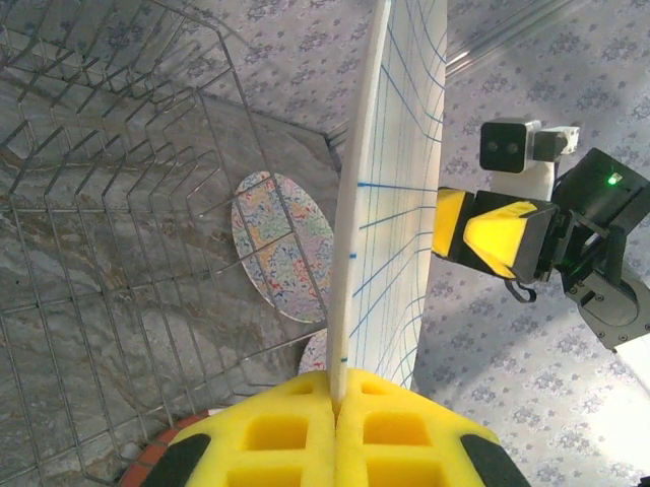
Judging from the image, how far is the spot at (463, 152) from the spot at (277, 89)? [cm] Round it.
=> I get 40 centimeters.
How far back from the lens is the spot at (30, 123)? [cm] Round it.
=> Roughly 38 centimeters.
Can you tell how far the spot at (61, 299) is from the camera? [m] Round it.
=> That's 0.34 meters.
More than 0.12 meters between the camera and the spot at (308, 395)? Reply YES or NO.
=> NO
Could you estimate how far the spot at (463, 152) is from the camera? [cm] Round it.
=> It's about 82 centimeters away.
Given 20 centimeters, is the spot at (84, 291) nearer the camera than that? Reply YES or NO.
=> NO
